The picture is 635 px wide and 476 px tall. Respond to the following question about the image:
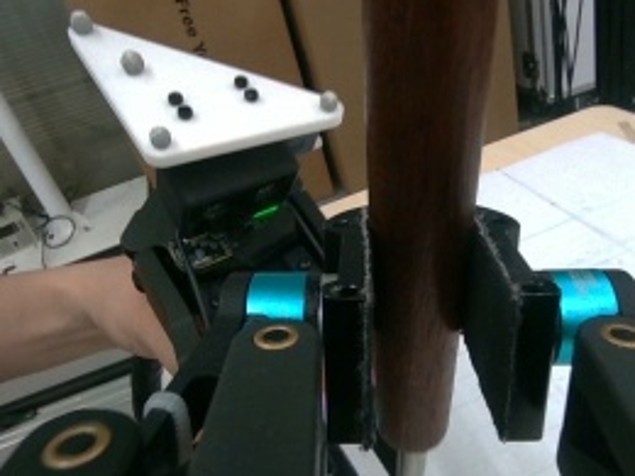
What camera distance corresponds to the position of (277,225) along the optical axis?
0.216 metres

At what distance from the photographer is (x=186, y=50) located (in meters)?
1.812

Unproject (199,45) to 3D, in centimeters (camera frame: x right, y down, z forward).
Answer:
(-39.6, -65.2, 181.7)

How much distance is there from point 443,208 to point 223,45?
6.226 ft

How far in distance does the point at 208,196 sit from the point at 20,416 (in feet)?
5.418

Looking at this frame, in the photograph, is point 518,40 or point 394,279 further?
point 518,40

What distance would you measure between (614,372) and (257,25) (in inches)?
76.55

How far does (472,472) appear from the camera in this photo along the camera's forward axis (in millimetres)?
287

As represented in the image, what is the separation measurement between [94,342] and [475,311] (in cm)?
30.8

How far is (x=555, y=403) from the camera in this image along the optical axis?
1.004 feet

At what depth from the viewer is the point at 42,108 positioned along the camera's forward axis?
2628 mm

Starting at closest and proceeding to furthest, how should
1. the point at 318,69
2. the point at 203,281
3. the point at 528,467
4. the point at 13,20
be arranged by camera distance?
the point at 203,281
the point at 528,467
the point at 318,69
the point at 13,20

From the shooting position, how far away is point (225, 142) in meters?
0.175

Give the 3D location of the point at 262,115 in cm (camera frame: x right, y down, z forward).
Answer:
(-1.8, -4.2, 18.2)

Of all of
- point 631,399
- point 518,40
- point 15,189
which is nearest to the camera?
point 631,399

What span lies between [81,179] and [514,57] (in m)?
2.200

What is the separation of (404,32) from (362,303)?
0.039 metres

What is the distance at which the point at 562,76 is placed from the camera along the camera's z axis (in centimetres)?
127.7

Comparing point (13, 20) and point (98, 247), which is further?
point (13, 20)

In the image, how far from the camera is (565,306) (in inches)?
3.00

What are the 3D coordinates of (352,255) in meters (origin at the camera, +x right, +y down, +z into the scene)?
(0.006, 0.003, 0.088)

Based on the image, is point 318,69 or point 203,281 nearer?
point 203,281

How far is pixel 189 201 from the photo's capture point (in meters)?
0.183
